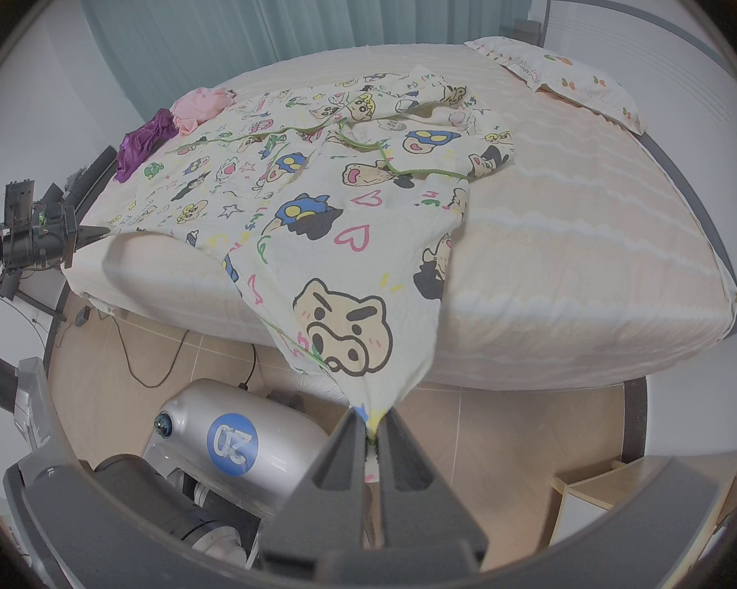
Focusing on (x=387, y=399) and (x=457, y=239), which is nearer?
(x=387, y=399)

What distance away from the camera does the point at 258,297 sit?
0.112 m

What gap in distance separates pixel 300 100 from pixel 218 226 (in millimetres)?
339

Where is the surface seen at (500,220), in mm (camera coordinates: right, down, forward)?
(108, -60, 155)

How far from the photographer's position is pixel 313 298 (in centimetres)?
9.9

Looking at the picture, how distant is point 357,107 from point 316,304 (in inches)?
10.96

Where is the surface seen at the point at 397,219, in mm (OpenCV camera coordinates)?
(18, -45, 126)

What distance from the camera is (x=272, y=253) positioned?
0.122 metres

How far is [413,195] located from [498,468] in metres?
0.614

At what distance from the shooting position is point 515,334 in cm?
14.9

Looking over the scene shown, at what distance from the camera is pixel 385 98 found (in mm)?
227

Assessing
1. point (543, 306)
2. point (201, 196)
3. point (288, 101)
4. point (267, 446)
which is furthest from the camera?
point (288, 101)

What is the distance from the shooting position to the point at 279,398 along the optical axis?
1.333ft

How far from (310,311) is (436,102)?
300 millimetres

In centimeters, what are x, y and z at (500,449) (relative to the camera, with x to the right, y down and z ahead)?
(32.0, 37.4, 40.5)

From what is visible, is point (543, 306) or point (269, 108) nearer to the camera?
point (543, 306)

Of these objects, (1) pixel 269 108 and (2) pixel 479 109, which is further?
(1) pixel 269 108

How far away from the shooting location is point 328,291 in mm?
100

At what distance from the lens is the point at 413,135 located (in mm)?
175

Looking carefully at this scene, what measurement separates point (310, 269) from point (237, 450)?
321mm

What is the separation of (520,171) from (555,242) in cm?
8.9

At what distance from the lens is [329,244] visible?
0.119 meters

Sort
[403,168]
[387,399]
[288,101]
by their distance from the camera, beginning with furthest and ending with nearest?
[288,101] > [403,168] > [387,399]
